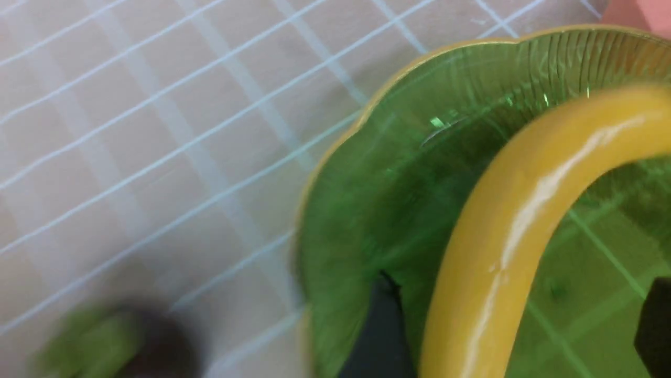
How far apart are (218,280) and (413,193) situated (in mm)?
109

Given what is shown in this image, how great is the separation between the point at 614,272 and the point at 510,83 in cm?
10.4

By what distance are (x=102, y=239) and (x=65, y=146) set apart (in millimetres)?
66

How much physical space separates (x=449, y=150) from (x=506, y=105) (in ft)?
0.120

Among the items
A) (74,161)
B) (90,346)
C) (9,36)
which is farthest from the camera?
(9,36)

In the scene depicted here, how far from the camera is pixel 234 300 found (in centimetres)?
23.8

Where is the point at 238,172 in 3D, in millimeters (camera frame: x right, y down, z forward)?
(-56, -12, 263)

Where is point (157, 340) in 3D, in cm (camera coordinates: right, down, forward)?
(-8.6, 6.9, 22.5)

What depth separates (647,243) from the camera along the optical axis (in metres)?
0.229

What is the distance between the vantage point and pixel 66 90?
29.1 centimetres

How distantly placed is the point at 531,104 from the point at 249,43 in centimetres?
16.8

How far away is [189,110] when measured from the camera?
28.0 centimetres

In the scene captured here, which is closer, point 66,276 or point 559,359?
point 559,359

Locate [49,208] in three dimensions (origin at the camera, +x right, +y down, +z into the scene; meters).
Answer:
(-0.161, 0.008, 0.264)

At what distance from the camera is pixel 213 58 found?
291mm

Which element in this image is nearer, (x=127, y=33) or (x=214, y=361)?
(x=214, y=361)

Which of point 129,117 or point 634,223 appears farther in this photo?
point 129,117

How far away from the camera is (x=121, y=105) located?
0.933 ft

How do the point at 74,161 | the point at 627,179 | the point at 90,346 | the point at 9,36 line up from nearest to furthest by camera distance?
the point at 90,346
the point at 627,179
the point at 74,161
the point at 9,36

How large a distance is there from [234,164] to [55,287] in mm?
111

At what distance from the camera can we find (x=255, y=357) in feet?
0.744

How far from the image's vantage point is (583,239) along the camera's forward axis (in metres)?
0.230

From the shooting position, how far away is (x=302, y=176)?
25.7 cm
